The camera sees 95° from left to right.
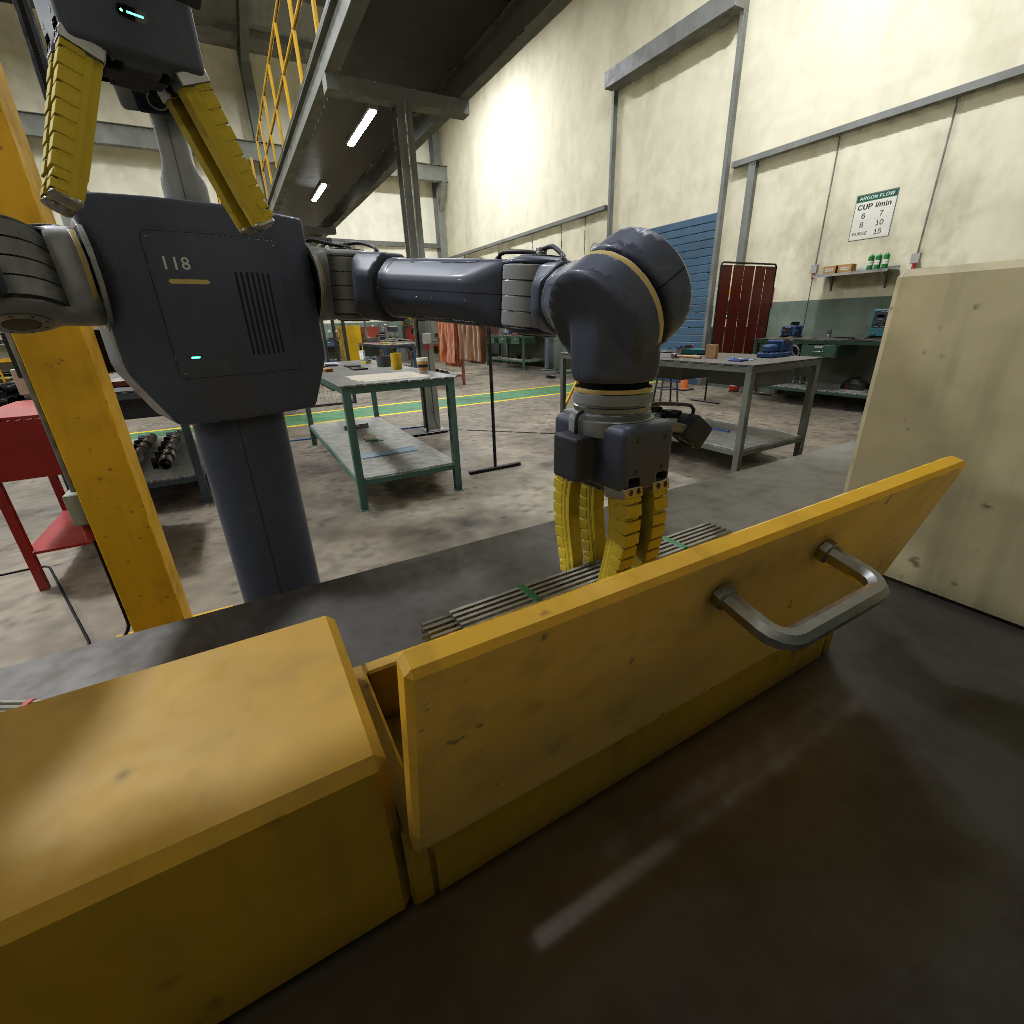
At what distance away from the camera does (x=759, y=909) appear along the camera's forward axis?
0.285m

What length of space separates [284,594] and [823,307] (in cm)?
821.0

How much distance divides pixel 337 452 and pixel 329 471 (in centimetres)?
38.1

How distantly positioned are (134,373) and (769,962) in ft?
3.046

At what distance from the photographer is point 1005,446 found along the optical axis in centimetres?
49.7

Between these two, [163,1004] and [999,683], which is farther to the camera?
[999,683]

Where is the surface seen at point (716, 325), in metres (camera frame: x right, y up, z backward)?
(2.875, 2.622, -6.539)

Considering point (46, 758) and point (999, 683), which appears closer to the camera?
point (46, 758)

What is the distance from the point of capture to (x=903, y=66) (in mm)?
5376

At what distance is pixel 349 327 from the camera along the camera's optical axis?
12773 mm

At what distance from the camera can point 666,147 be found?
323.95 inches

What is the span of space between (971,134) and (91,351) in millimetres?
8066

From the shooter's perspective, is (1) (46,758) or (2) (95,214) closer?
(1) (46,758)

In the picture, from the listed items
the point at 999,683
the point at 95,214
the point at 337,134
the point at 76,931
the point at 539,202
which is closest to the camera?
the point at 76,931

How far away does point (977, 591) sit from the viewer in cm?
54.3

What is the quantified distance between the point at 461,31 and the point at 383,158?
11.171 feet

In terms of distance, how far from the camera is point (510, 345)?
14.251 meters

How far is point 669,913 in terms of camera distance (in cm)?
28.5

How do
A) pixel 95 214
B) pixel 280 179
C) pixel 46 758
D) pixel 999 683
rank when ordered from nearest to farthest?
pixel 46 758 < pixel 999 683 < pixel 95 214 < pixel 280 179

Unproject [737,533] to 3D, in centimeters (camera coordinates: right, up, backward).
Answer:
(12.3, -1.2, -25.3)

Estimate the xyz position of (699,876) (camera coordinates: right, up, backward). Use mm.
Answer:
(122, -237, -303)

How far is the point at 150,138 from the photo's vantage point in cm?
1179.7

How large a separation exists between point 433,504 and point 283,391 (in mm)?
2557
